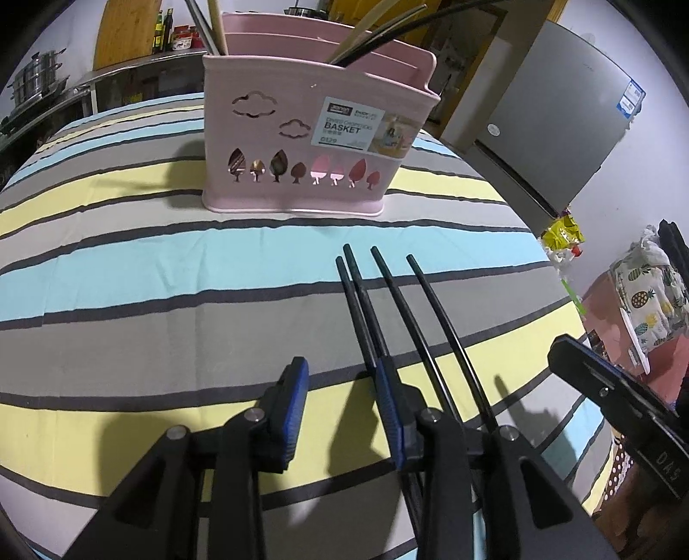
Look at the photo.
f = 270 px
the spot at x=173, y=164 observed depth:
180 mm
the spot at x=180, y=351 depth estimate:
110 mm
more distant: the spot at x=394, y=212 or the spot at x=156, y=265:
the spot at x=394, y=212
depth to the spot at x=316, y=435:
111 mm
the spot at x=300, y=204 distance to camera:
182 mm
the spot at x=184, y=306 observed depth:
122 mm
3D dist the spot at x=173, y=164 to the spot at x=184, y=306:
151 mm
